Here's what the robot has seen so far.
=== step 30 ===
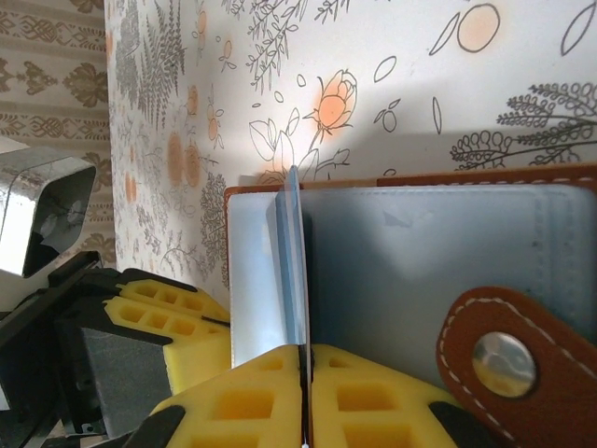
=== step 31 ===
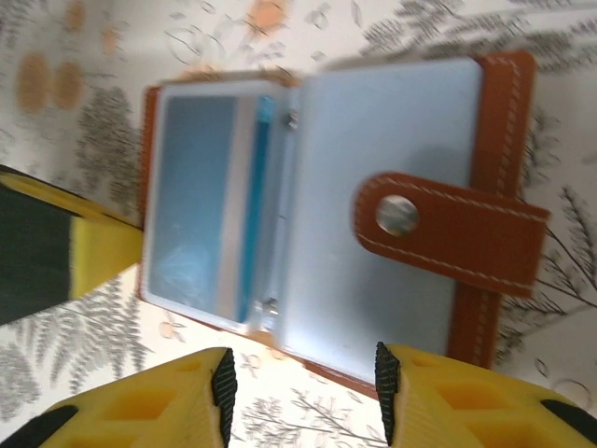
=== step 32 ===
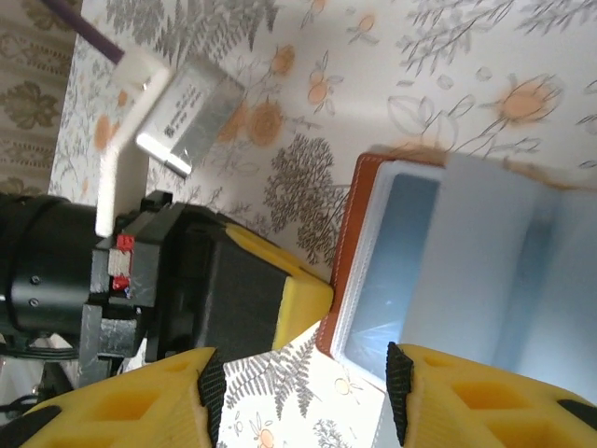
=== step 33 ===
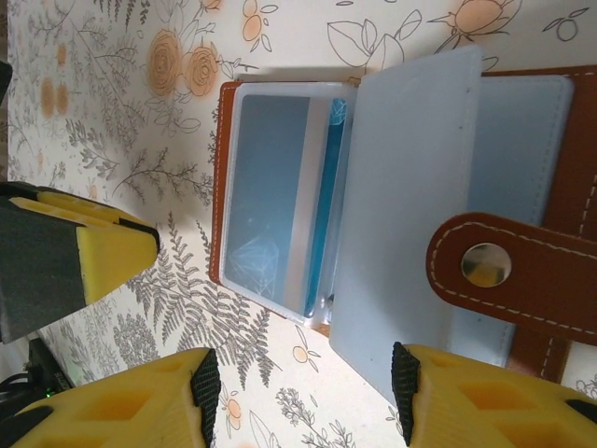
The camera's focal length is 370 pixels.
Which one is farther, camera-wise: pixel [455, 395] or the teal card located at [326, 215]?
the teal card located at [326, 215]

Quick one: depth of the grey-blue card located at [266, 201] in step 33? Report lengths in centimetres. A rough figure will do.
~16 cm

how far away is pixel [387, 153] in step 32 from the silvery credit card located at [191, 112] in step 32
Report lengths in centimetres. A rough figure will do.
~9 cm

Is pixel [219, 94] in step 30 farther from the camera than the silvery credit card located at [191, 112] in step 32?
yes

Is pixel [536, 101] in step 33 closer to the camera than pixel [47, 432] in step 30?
yes

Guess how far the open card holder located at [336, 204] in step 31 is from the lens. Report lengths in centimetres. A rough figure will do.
~12 cm

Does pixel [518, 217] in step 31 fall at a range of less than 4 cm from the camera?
no

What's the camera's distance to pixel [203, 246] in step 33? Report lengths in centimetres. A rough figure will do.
~21 cm

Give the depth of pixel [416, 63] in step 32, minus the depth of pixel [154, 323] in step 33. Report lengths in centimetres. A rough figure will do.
-9 cm

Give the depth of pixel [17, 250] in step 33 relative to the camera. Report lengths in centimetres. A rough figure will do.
~14 cm

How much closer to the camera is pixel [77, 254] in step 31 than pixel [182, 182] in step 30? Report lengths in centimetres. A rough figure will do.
11 cm

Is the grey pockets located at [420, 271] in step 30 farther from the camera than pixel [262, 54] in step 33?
no

